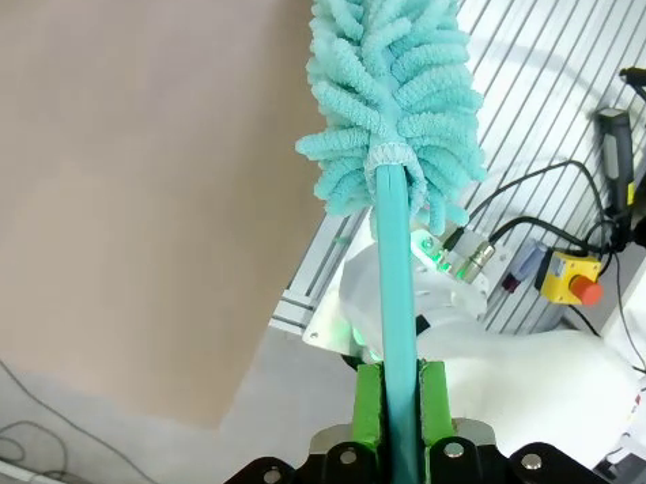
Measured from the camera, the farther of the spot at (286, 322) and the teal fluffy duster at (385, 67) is the spot at (286, 322).
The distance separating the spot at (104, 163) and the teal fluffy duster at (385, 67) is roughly 33 cm.
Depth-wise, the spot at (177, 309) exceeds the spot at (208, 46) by 8 cm.
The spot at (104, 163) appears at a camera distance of 41 cm.
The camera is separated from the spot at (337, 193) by 16 cm.
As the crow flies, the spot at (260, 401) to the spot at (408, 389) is 159 cm.
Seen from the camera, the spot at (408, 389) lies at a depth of 13 cm.
